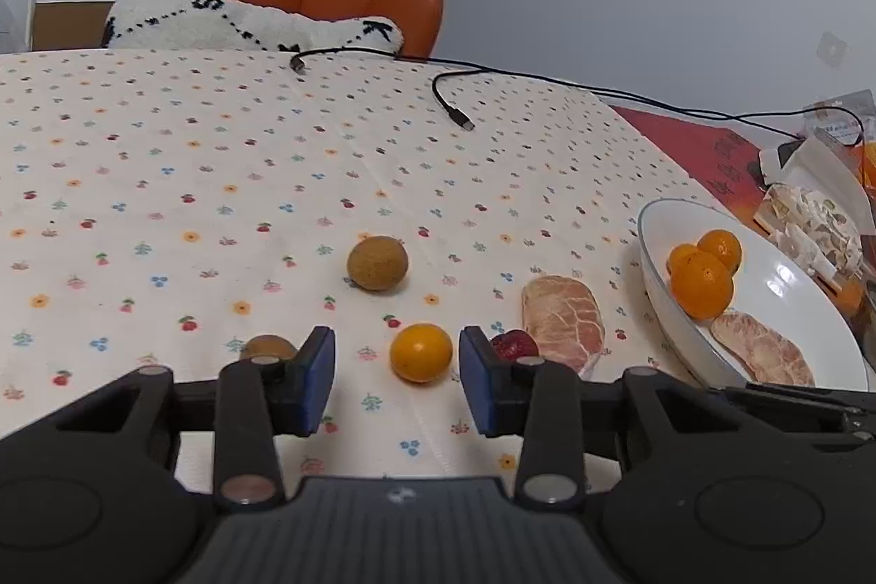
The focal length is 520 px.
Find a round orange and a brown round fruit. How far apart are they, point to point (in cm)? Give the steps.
Round orange: pixel (702, 286), depth ~ 26.3 cm
Brown round fruit: pixel (376, 261), depth ~ 23.0 cm
Gap across the image ~ 18.8 cm
Depth gap = 26.3 - 23.0 = 3.3 cm
Distance = sqrt(gap across the image**2 + depth gap**2) = sqrt(18.8**2 + 3.3**2) = 19.1 cm
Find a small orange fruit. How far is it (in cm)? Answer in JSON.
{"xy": [725, 239], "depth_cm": 30.6}
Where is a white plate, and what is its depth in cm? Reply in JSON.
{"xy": [776, 290], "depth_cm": 31.9}
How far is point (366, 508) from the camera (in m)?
0.056
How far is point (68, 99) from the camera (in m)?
0.297
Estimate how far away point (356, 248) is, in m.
0.234
